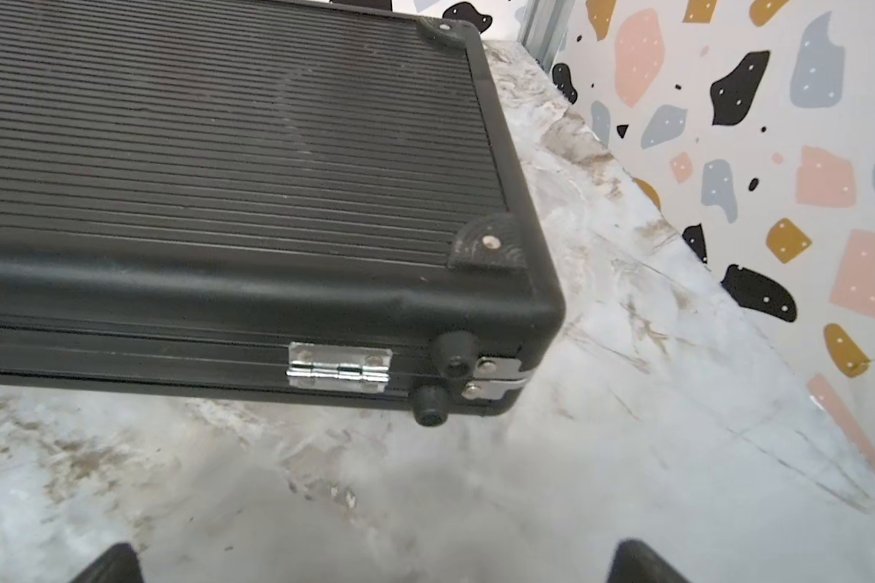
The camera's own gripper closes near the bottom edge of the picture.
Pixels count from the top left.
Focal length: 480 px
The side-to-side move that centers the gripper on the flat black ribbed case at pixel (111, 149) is 9.3 centimeters to the left.
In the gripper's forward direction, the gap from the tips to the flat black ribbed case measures 10.5 centimeters.
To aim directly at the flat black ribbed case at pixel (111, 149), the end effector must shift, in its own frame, up.
